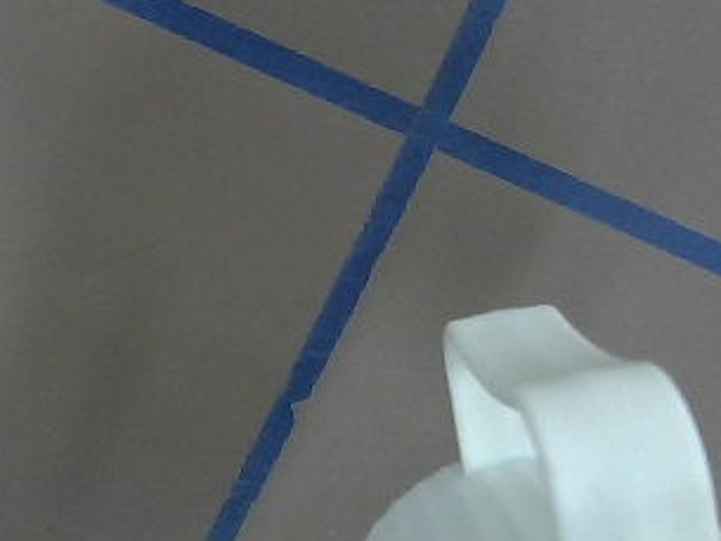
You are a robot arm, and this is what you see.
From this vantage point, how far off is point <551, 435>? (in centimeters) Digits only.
13.4
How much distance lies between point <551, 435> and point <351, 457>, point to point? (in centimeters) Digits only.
24.7
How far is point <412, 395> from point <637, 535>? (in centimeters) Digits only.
23.8
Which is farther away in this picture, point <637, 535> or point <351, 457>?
point <351, 457>
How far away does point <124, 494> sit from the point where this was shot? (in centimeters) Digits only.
37.6
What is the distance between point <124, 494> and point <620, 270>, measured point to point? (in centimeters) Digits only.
18.2
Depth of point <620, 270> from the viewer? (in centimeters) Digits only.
35.7
